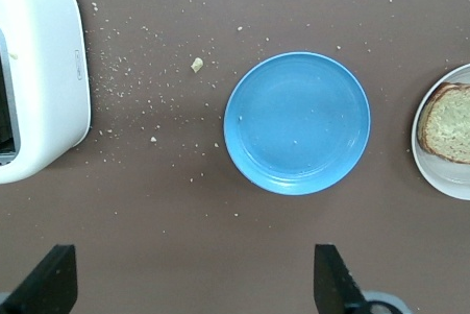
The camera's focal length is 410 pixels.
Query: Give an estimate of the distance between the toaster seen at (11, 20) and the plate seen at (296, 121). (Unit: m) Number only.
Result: 0.366
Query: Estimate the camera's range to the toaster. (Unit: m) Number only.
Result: 0.378
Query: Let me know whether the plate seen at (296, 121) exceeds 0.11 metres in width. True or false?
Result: true
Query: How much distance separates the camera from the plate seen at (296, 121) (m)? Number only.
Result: 0.559
